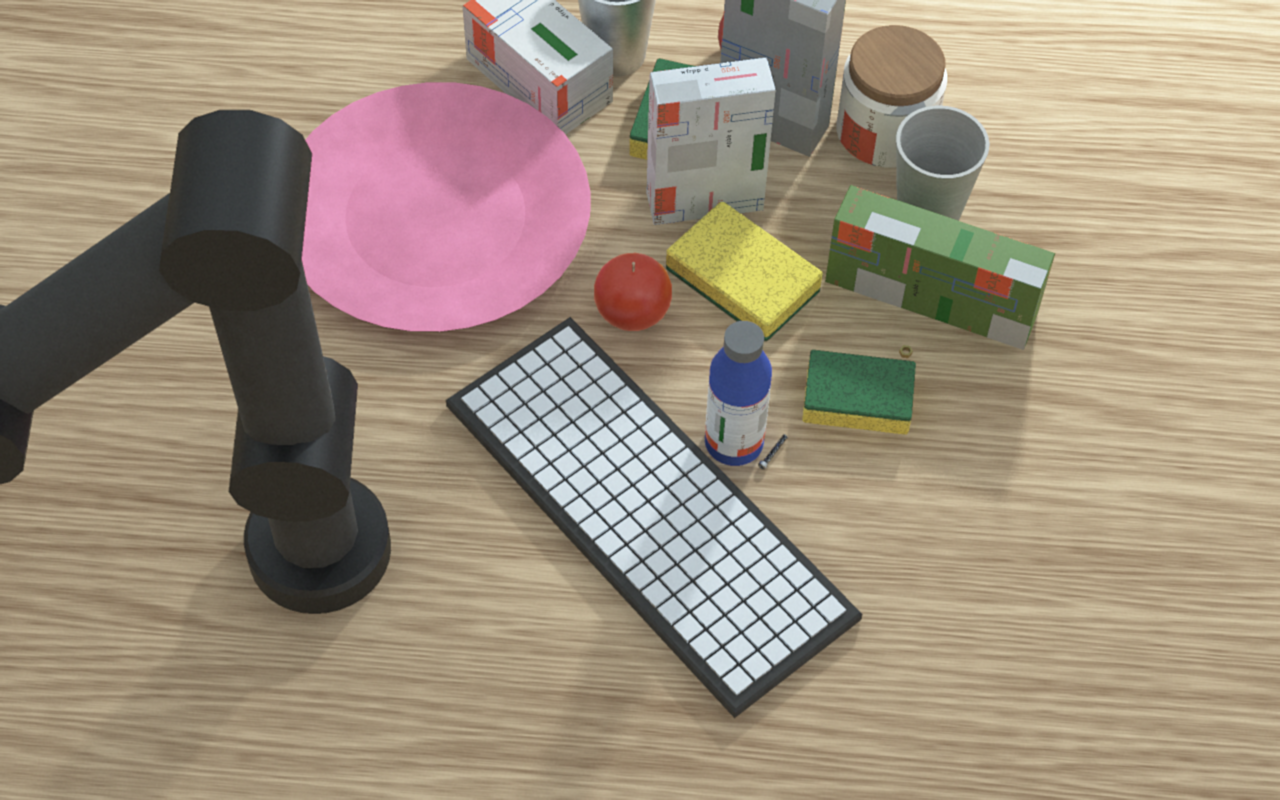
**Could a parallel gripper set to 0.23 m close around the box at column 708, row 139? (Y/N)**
Y

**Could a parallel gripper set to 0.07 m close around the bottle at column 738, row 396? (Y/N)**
Y

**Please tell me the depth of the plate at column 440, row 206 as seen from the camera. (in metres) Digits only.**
1.91

